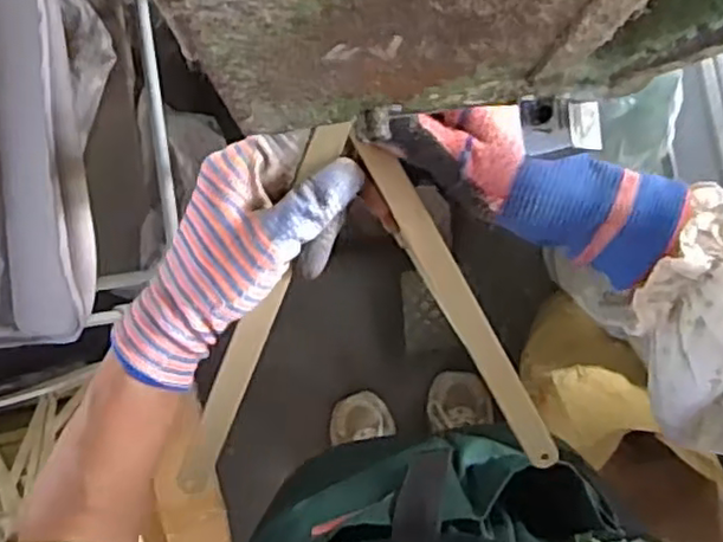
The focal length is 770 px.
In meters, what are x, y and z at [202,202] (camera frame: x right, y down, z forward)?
(-0.077, -0.033, 0.369)

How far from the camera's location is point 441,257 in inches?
15.84

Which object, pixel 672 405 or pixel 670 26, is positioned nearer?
pixel 670 26

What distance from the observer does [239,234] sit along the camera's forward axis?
361 mm

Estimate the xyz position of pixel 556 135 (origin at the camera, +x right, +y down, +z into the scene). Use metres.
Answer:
(0.066, -0.046, 0.265)

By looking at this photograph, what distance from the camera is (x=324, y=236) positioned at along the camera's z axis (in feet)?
1.260

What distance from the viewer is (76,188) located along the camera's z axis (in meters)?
0.581

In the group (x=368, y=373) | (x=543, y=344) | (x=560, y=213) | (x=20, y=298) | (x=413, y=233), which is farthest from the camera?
(x=368, y=373)

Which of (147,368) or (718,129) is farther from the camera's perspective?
(718,129)

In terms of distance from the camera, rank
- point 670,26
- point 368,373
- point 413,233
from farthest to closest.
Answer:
point 368,373 → point 413,233 → point 670,26

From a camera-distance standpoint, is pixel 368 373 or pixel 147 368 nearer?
pixel 147 368

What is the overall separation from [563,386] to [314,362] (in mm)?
512

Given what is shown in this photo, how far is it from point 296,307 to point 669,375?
3.742 feet

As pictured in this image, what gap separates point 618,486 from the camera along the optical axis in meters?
1.237

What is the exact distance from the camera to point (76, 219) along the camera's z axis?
0.582 meters

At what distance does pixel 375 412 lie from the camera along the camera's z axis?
1.467 metres

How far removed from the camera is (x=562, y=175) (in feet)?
1.163

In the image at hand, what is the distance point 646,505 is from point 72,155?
1017mm

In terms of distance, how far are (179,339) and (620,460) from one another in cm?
103.3

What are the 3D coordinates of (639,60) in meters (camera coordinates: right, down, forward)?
(0.079, -0.060, 0.224)

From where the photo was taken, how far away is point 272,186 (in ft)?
1.234

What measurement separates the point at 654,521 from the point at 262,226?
105.0 centimetres

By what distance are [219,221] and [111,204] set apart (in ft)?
0.904
